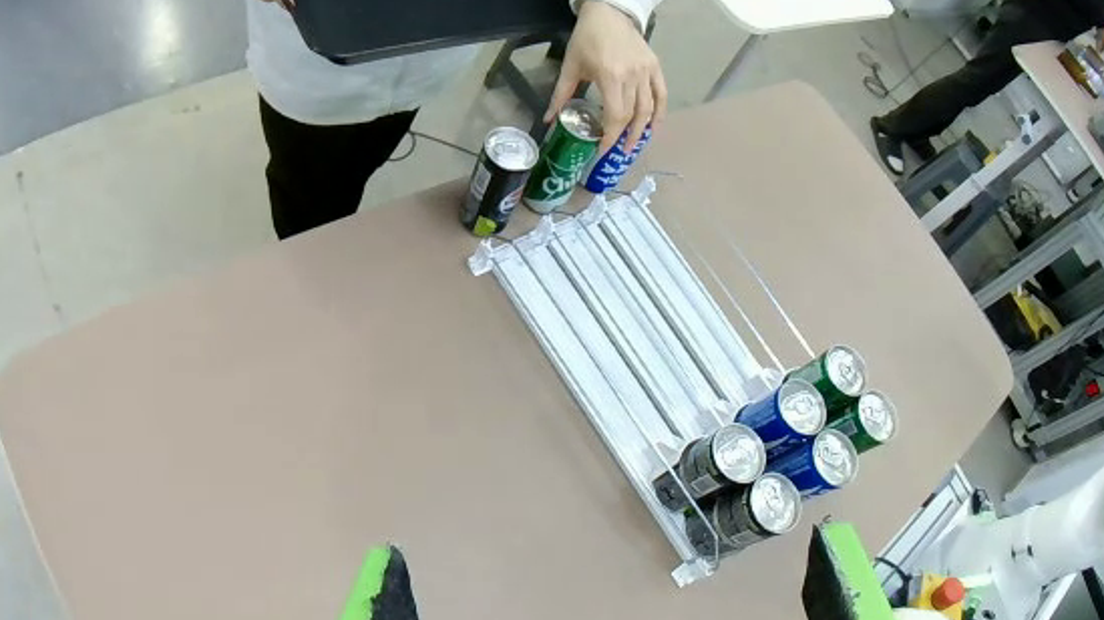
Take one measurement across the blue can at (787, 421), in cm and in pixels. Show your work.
Physical span ~ 5.2 cm
Opposite edges: (770, 394), (801, 444)
Span in pixels = sqrt((801 - 770)**2 + (444 - 394)**2) = 59 px
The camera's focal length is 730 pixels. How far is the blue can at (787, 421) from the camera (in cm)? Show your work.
Depth = focal length * physical span / span in pixels = 730 * 5.2 / 59 = 64.3 cm
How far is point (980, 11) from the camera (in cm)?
349.7
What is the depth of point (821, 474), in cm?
59.1
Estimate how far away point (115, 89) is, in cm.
161.9
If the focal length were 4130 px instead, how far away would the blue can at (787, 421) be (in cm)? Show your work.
Depth = focal length * physical span / span in pixels = 4130 * 5.2 / 59 = 364.0 cm
